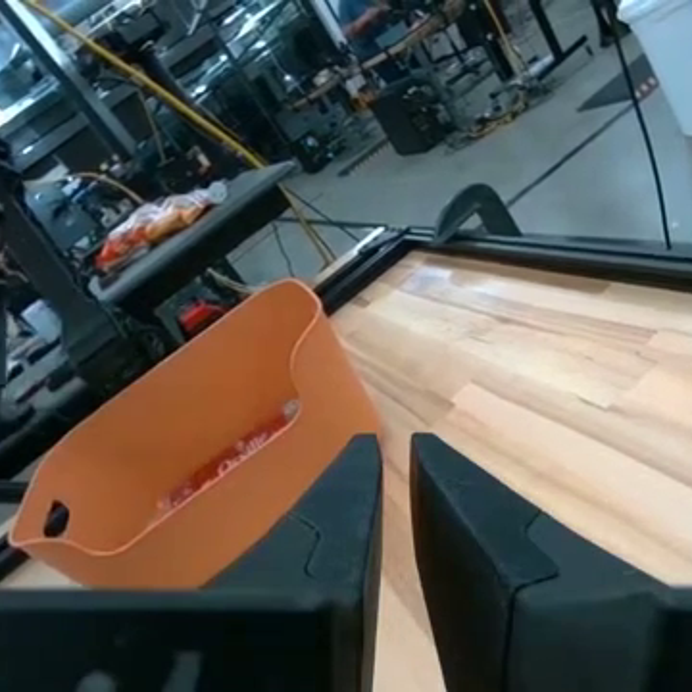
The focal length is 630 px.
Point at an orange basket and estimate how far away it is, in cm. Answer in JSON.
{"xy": [262, 362], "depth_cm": 58.1}
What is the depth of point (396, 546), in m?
0.382
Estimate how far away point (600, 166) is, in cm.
279.4
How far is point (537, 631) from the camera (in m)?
0.058
